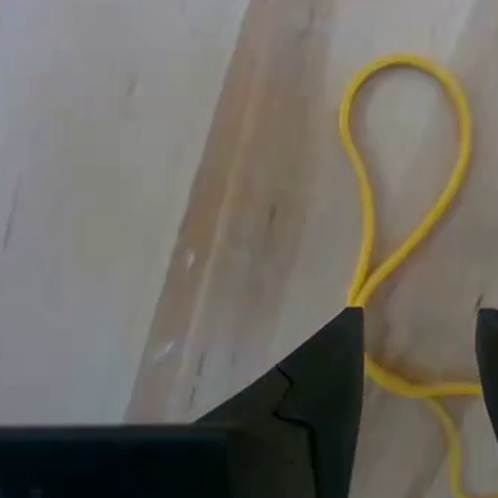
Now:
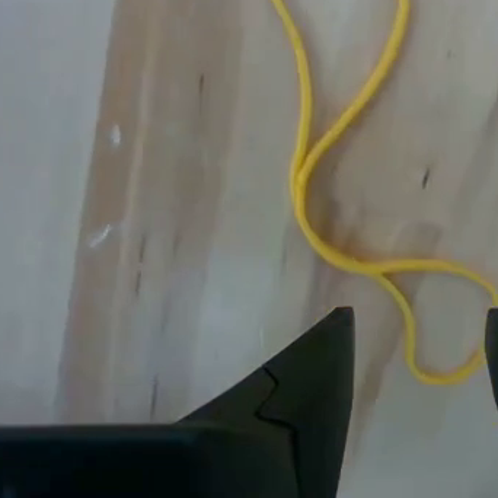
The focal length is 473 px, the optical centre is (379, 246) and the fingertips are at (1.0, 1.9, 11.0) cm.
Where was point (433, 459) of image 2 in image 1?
out of view
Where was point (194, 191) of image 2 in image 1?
[255, 312]
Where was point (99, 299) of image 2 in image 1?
[154, 410]
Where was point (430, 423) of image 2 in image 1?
out of view
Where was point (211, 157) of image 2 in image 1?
[274, 282]
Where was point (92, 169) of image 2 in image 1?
[165, 289]
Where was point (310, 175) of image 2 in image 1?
[368, 297]
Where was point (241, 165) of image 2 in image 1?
[302, 289]
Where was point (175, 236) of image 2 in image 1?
[232, 354]
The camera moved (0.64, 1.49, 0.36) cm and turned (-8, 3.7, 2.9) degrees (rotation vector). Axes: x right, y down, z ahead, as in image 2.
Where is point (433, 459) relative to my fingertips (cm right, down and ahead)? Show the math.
Same point in image 1: out of view, so can't triangulate
Depth ~ 17.1 cm
Right of the camera = (x - centre x) * depth / focal length = (433 - 379) * 17.1 / 473 = 2.0 cm
Down from the camera = (y - centre y) * depth / focal length = (459 - 246) * 17.1 / 473 = 7.7 cm
Offset = (right, down, depth) - fingertips = (2.0, 7.7, 17.1) - (1.0, 1.9, 11.0) = (1.0, 5.8, 6.1) cm
If I closed now, would that point be between the fingertips? no
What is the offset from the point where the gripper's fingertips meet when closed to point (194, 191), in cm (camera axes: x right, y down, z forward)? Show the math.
Same point in image 1: (255, 312)
Lens distortion: small
With the camera's turn undone = (255, 312) rotated by (8, -3.7, -2.9) degrees = (225, 253)
Disparity in y = 253 - 191 = 62 px
Pixels from centre = 253 - 246 = 7 px
Depth = (focal length * move down - pixels from centre * move ahead) / disparity = (473 * 1.49 - 7 * 0.36) / 62 = (704.77 - 2.52) / 62 = 702.25 / 62 = 11.3 cm
Right of the camera = (x - centre x) * depth / focal length = (194 - 379) * 11.3 / 473 = -4.4 cm
Down from the camera = (y - centre y) * depth / focal length = (191 - 246) * 11.3 / 473 = -1.3 cm
Offset = (right, down, depth) - fingertips = (-4.4, -1.3, 11.3) - (1.0, 1.9, 11.0) = (-5.4, -3.2, 0.3) cm
If I closed now, would that point be between the fingertips? no
